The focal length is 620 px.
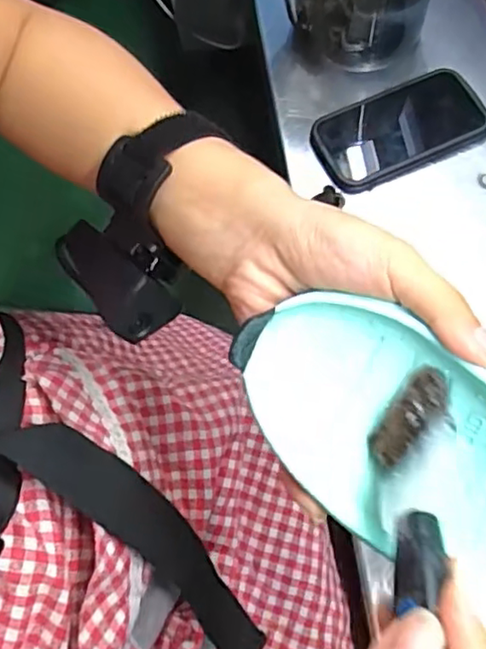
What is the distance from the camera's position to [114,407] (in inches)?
14.98

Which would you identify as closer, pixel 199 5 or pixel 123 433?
pixel 123 433

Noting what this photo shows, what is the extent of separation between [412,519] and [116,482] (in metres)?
0.17

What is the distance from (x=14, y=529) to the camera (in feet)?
1.06

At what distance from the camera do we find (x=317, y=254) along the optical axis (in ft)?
0.76

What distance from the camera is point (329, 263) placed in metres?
0.23

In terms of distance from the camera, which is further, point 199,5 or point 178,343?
point 199,5

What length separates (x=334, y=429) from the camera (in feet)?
0.83

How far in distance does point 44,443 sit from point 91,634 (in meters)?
0.09

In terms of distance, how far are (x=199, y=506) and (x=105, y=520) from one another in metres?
0.08

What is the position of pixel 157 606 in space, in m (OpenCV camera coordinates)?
(-0.047, 0.154, 0.383)

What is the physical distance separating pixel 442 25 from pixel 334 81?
0.390 ft

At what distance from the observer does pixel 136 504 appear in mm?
350

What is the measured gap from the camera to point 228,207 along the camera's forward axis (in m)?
0.25

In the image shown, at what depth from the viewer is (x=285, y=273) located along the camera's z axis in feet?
0.80

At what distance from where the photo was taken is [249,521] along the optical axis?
0.46 meters

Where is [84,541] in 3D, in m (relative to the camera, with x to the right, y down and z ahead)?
(-0.083, 0.111, 0.356)

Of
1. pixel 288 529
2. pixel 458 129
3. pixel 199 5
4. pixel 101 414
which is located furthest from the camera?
pixel 199 5

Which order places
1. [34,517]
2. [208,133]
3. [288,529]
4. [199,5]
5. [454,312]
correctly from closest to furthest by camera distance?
[454,312] < [208,133] < [34,517] < [288,529] < [199,5]

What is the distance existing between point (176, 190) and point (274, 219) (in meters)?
0.05

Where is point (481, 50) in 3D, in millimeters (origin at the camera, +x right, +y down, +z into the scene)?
(234, -267, 558)

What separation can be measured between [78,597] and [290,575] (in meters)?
0.16

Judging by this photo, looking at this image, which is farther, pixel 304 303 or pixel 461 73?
pixel 461 73
